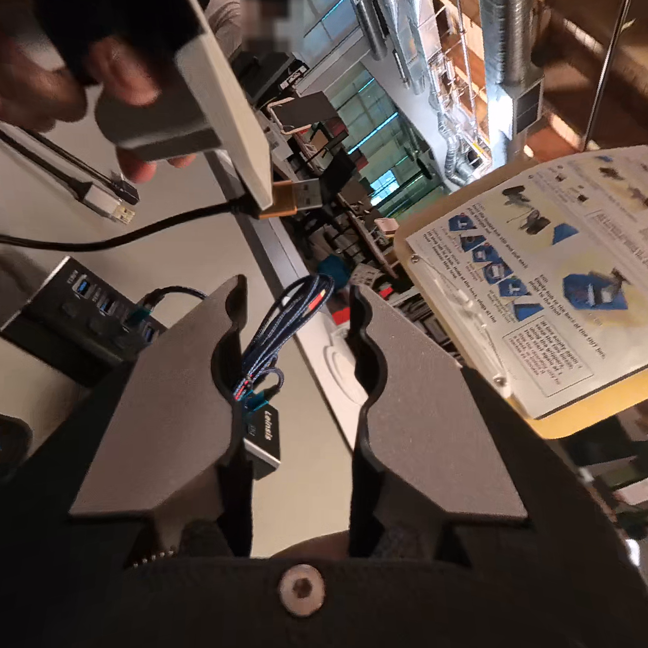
the point at (x=610, y=507) compared to the point at (x=78, y=189), nearer:
point at (x=78, y=189)
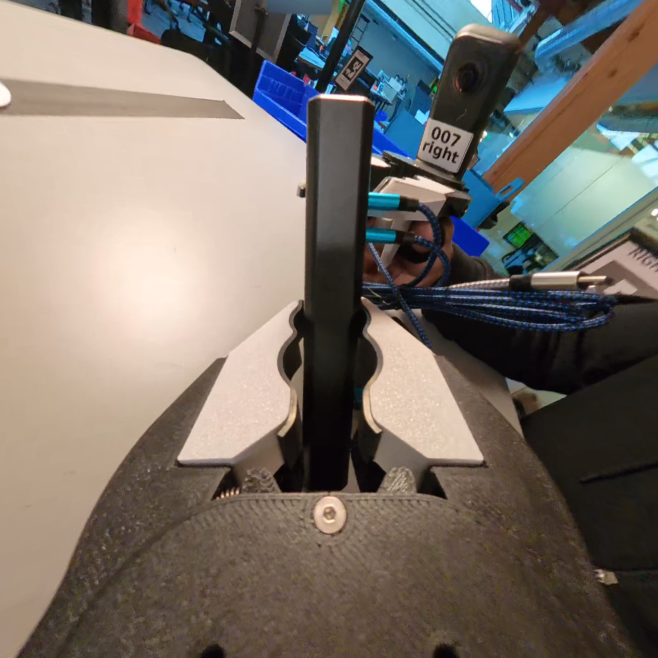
the point at (x=45, y=365) compared to the point at (x=582, y=221), nearer:
point at (x=45, y=365)
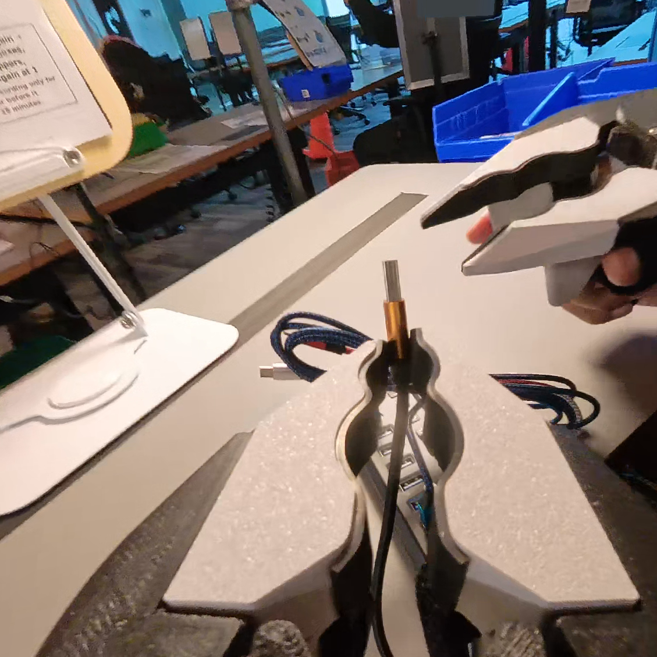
the point at (x=561, y=472) compared to the point at (x=316, y=166), nearer:
point at (x=561, y=472)
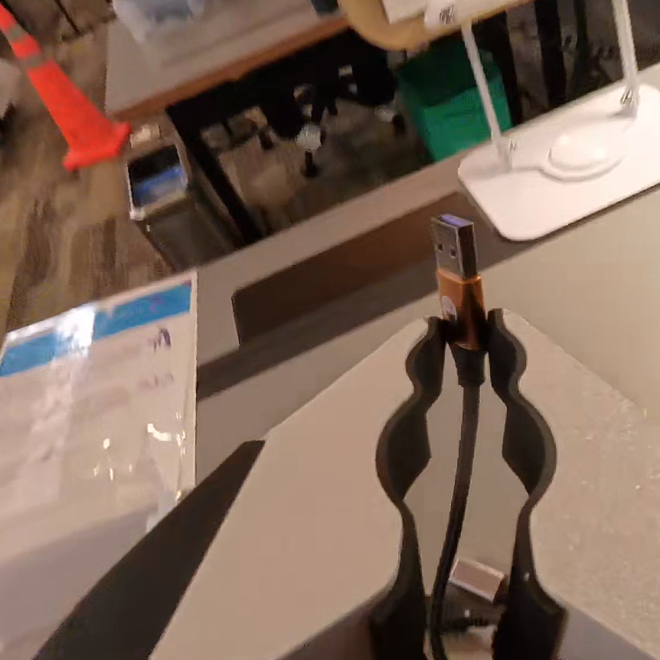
the point at (x=509, y=142) compared to the point at (x=102, y=165), nearer:
point at (x=509, y=142)
